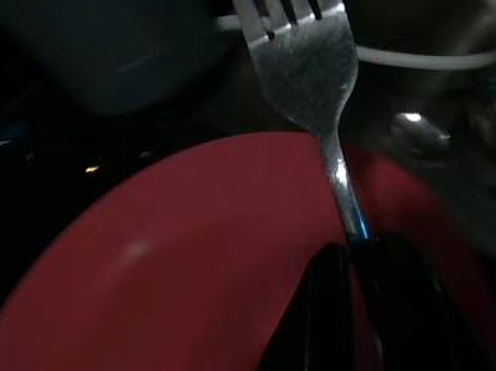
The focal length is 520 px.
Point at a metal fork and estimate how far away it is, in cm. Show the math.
Pixel: (300, 45)
Opposite edges: (258, 75), (353, 43)
Size in the image = sqrt((353 - 258)**2 + (75 - 43)**2) = 100 px
Actual size ~ 2.3 cm
Depth = focal length * actual size / size in the image = 520 * 2.3 / 100 = 12.0 cm
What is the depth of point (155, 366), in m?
0.206
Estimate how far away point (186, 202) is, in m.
0.233
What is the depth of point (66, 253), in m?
0.232
